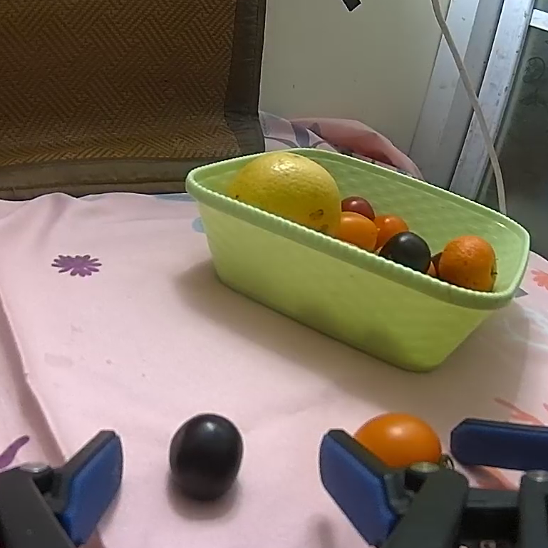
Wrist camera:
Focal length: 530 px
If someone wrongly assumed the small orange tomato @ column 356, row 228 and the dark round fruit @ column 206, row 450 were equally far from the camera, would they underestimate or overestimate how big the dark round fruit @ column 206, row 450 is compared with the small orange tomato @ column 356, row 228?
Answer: overestimate
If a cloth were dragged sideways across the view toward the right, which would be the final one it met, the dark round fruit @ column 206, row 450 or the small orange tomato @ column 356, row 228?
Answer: the small orange tomato
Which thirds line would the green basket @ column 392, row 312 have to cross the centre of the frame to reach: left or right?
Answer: left
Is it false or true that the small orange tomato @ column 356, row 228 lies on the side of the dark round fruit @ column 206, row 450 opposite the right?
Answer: false
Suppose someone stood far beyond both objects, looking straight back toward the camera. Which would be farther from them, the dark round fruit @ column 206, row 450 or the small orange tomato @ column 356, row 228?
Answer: the dark round fruit
